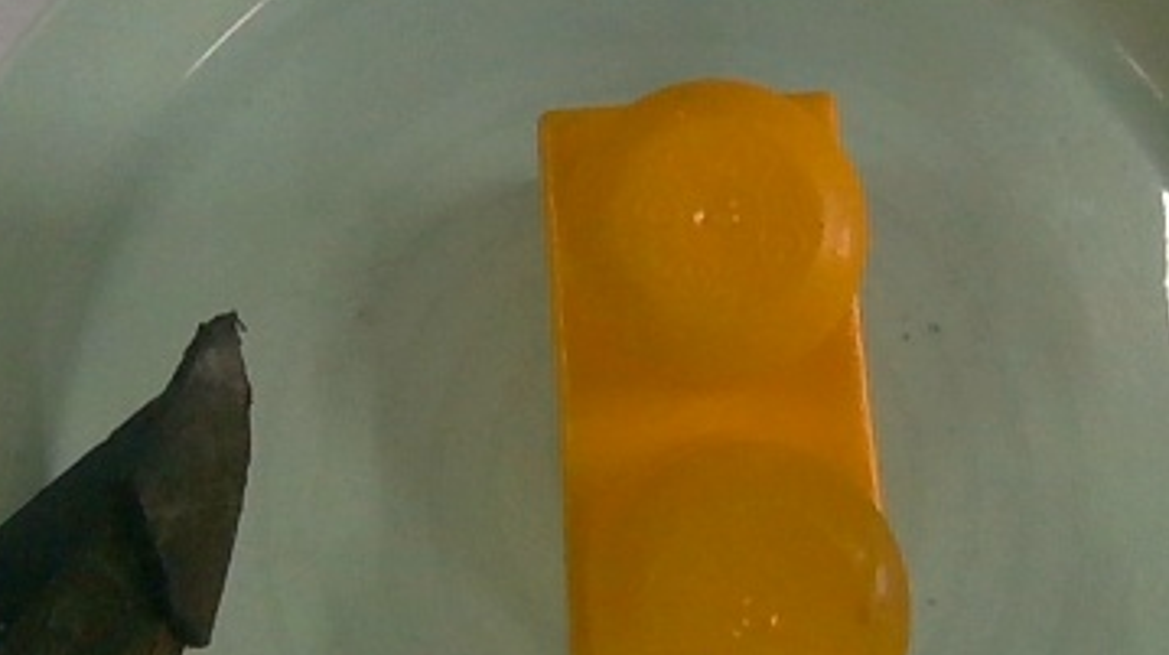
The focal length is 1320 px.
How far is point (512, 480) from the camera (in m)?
0.154
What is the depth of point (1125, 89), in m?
0.167
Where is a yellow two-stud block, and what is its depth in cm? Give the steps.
Position in the image: (724, 422)
Edge pixels: (560, 441), (872, 422)
Apparent span = √((872 - 560)² + (441 - 422)²) = 313 px
Real span ≈ 2.6 cm
Distance = focal length · real span / apparent span = 1320 · 2.6 / 313 = 11.0 cm
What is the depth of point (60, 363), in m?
0.152
